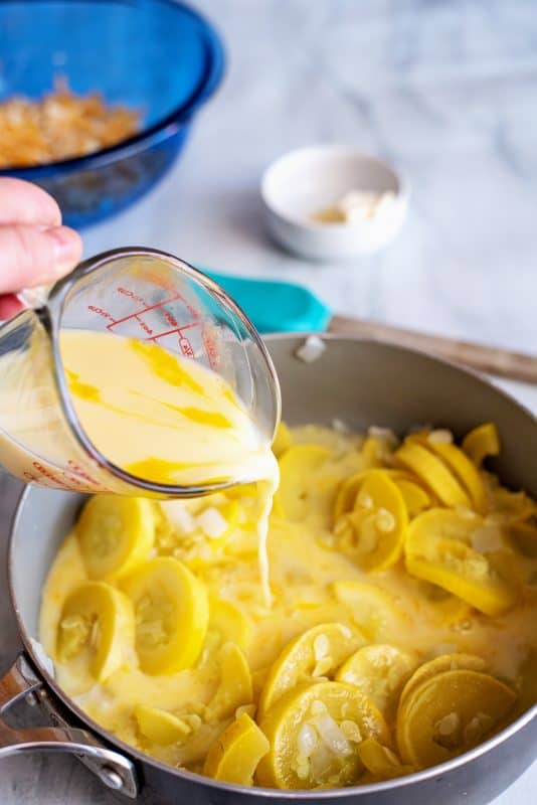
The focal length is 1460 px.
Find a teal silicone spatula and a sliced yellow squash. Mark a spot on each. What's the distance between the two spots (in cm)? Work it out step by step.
Teal silicone spatula: pixel (276, 304), depth ~ 72.5 cm
Sliced yellow squash: pixel (318, 736), depth ~ 54.7 cm
Offset in the image plane ~ 17.4 cm
Depth offset = 72.5 - 54.7 = 17.8 cm
Total distance = sqrt(offset in the image plane**2 + depth offset**2) = sqrt(17.4**2 + 17.8**2) = 24.9 cm
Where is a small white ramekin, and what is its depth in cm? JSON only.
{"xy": [325, 190], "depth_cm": 87.2}
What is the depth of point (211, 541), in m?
0.63
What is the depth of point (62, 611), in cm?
61.0
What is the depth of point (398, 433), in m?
0.70
